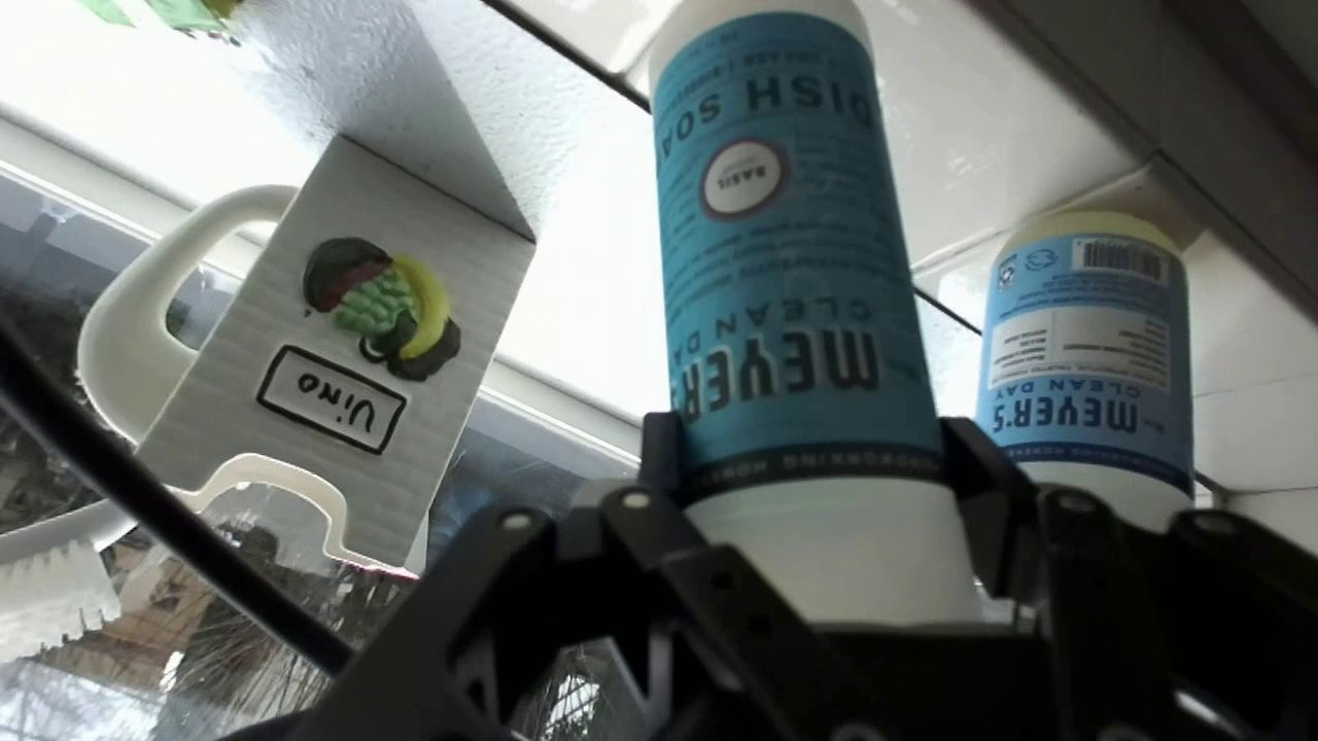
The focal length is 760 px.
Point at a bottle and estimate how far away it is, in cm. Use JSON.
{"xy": [817, 490], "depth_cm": 13.2}
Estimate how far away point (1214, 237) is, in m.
0.27
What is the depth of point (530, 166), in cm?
34.4
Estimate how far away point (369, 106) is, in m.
0.34
